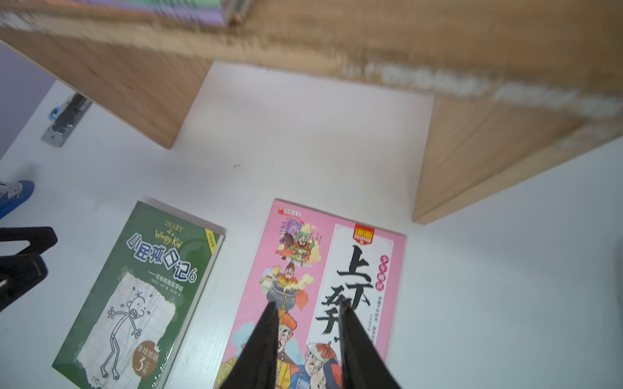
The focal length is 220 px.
Moving the green book at pixel (120, 347) toward the pink cartoon book at pixel (325, 260): up or down, as seen in the picture?
A. up B. down
A
Does shifting the gripper rightward move it toward the pink cartoon book at pixel (325, 260)?
A. Yes B. No
A
Given that the green book at pixel (120, 347) won't move, must the pink cartoon book at pixel (325, 260) go left or right to reach it?
A. right B. left
B
Does 20 cm of forward motion overshoot the green book at pixel (120, 347), in terms of where the gripper's fingertips end up?
A. No B. Yes
B
Does a forward move of 20 cm leave the gripper's fingertips short of the pink cartoon book at pixel (325, 260)?
A. No B. Yes
A
